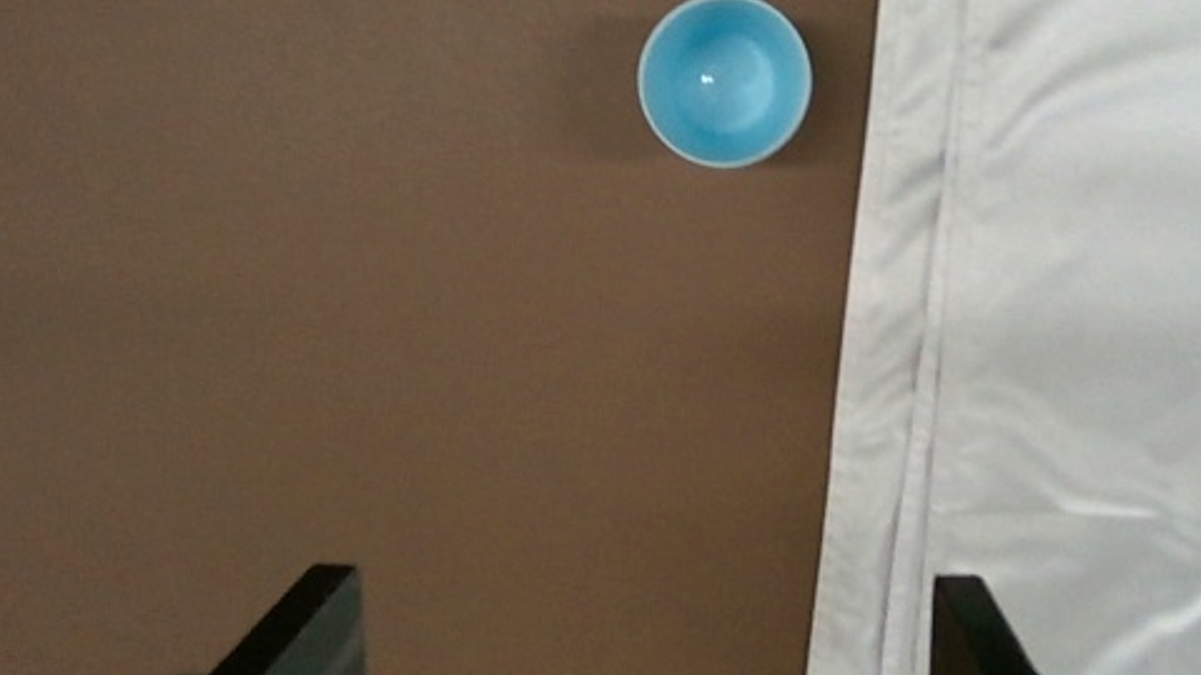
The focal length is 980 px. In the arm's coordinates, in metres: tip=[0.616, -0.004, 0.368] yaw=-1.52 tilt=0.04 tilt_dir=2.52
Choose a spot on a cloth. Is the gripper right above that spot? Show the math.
Cloth: at (1172, 347)
Going straight down, the gripper lands at: (708, 285)
Error right in the picture ≈ 0.252 m
Error up in the picture ≈ -0.038 m
Picture right, in the arm's axes = (cos(yaw), sin(yaw)) = (cos(-1.52), sin(-1.52)) = (0.051, -0.999)
Picture up, in the arm's axes = (-sin(yaw), cos(yaw)) = (0.999, 0.051)
Move = error right × picture right + error up × picture up = 0.252 × (0.051, -0.999) + (-0.038) × (0.999, 0.051) = (-0.025, -0.254) m
New position = tip + move = (0.616, -0.004) + (-0.025, -0.254) = (0.591, -0.258) m
Distance to move = √((-0.025)² + (-0.254)²) = 0.255 m
Lined up (within 0.02 m)? 0.255 ≥ 0.02, so no
